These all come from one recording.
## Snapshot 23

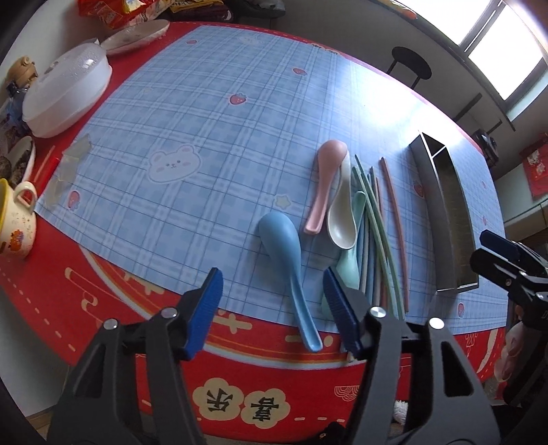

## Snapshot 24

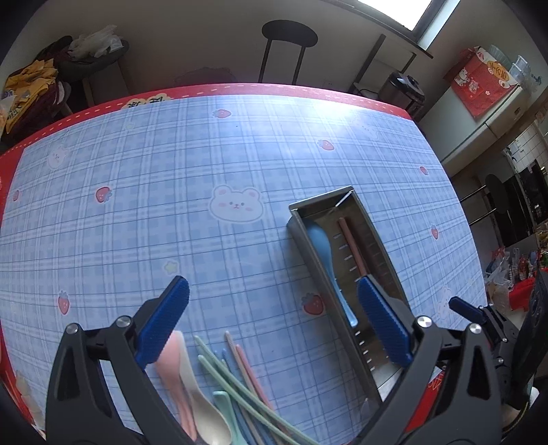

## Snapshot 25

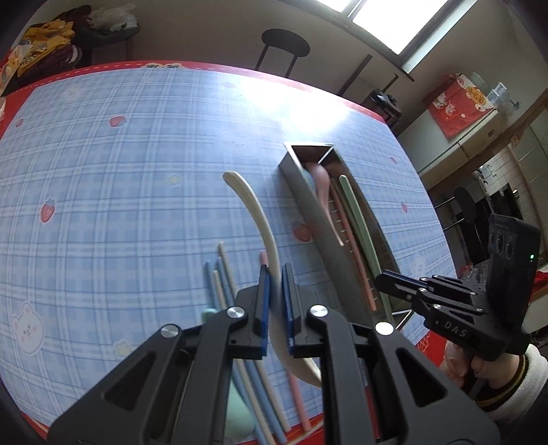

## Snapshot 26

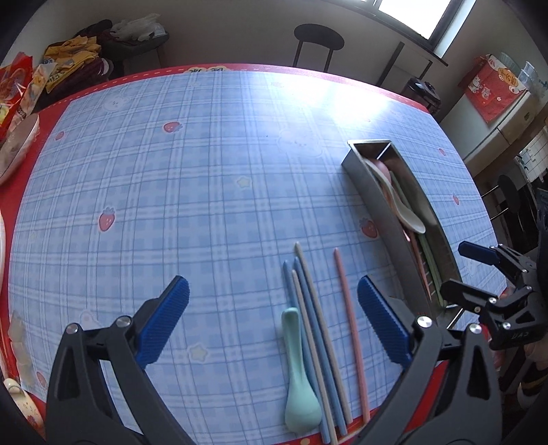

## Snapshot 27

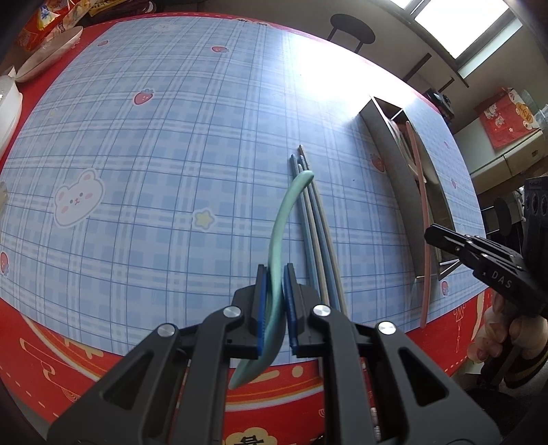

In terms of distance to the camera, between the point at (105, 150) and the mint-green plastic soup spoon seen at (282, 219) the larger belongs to the point at (105, 150).
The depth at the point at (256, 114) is 22.5 cm.
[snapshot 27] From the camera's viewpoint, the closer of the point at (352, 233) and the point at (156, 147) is the point at (156, 147).
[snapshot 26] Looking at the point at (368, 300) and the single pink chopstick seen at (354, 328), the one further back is the single pink chopstick seen at (354, 328).
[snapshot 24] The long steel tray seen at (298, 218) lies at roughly 22.0 cm from the camera.
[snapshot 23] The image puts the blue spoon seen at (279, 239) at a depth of 20.0 cm.
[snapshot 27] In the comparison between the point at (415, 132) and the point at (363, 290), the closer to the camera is the point at (363, 290).
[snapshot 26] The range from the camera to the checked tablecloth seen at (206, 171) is 24.1 cm.
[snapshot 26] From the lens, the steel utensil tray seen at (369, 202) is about 25.6 cm away.
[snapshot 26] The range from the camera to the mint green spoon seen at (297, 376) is 15.8 cm.
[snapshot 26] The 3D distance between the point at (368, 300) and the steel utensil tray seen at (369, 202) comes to 19.0 cm.
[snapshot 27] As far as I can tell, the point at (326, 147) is 24.2 cm from the camera.
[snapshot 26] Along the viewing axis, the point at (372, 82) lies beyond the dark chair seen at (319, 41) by 42.2 cm.
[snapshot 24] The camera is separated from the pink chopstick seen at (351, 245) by 26.6 cm.
